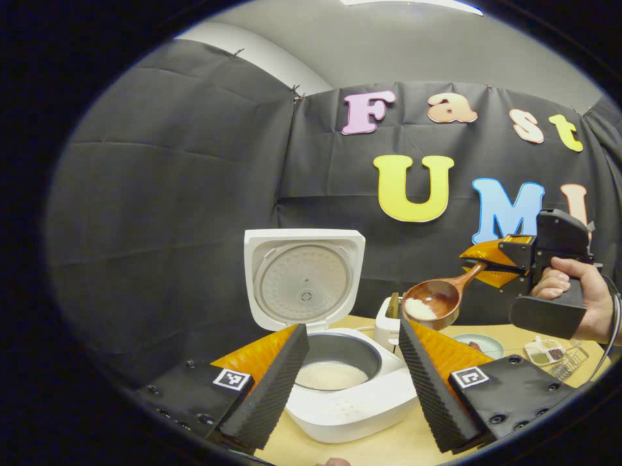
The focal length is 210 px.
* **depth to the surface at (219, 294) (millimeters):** 804
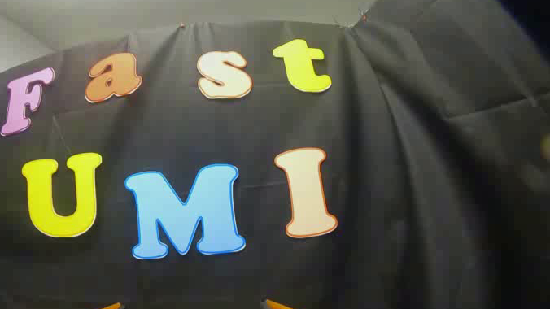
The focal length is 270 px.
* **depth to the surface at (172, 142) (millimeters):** 762
